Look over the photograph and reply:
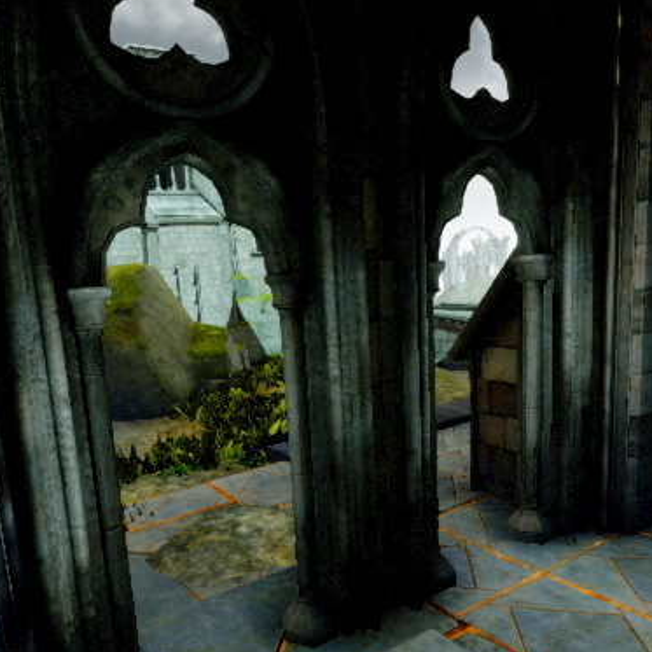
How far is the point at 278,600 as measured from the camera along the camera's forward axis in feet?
12.1

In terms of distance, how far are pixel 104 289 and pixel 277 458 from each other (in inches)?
190

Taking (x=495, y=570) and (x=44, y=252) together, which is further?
(x=495, y=570)

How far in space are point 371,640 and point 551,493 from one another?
2174 millimetres

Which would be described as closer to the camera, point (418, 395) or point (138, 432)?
point (418, 395)

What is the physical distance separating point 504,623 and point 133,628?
2270mm

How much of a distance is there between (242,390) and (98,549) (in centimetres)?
851

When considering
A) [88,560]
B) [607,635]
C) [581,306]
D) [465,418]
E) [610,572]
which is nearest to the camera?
[88,560]

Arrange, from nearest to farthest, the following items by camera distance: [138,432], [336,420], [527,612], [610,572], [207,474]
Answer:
[336,420] < [527,612] < [610,572] < [207,474] < [138,432]

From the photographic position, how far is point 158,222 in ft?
82.6

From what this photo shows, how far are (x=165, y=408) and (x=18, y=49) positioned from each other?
9.56 m

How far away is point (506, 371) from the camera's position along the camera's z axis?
530 cm

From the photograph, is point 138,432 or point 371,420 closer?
point 371,420

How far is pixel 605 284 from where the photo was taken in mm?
4538

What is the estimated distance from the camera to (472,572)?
13.5ft

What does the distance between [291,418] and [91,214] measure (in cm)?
154

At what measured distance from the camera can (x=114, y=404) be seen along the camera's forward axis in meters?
11.1

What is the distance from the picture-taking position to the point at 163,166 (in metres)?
2.67

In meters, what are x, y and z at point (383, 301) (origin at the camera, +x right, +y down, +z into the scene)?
(0.32, -0.13, 3.44)

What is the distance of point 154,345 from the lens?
40.0 ft

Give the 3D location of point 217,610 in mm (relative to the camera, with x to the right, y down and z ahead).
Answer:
(-735, 1937, 3561)

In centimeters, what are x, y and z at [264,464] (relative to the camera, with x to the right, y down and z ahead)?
(-83, 185, 723)

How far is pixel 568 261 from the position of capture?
4.48 meters
